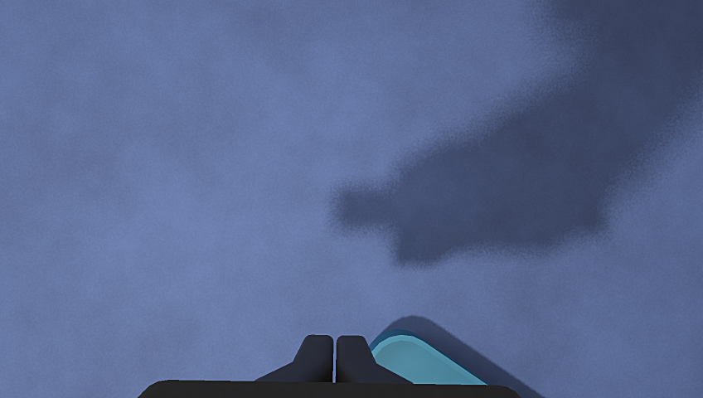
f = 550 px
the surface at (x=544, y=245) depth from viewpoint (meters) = 0.24
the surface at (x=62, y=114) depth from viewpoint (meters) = 0.24
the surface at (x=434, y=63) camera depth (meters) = 0.25
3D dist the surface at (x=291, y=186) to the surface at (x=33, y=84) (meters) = 0.12
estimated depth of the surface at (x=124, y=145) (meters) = 0.24
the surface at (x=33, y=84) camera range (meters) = 0.24
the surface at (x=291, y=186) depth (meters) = 0.24
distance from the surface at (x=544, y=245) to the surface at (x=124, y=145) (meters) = 0.19
